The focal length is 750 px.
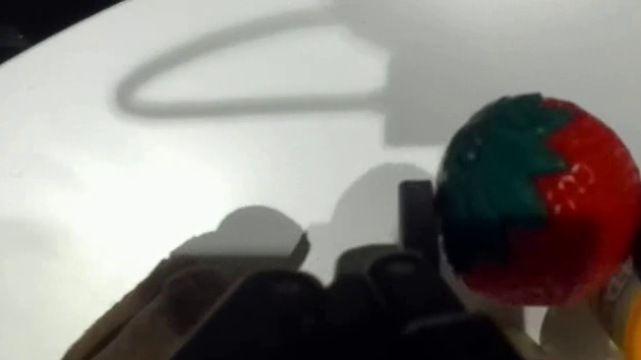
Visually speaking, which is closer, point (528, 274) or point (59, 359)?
point (528, 274)

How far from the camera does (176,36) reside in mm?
250

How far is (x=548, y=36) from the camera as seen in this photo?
0.815 ft

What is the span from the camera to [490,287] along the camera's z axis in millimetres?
153

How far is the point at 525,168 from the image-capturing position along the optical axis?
14.4 centimetres

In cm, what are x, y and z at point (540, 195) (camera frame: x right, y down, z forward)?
(4.3, 0.3, 14.2)

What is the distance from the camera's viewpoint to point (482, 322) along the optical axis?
0.101 meters

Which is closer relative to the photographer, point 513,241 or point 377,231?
point 513,241

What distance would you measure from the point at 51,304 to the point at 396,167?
0.125m

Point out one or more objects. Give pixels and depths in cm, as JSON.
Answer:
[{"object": "red toy strawberry", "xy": [542, 202], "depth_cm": 14.2}]

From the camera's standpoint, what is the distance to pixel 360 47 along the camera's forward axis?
0.819 feet

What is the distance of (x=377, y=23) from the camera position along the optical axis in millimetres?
248

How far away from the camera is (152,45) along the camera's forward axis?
9.86 inches

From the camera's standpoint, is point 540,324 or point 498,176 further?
point 540,324

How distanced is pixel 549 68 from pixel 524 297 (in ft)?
0.404

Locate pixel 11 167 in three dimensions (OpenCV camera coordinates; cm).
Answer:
(-10.0, -0.5, 25.8)
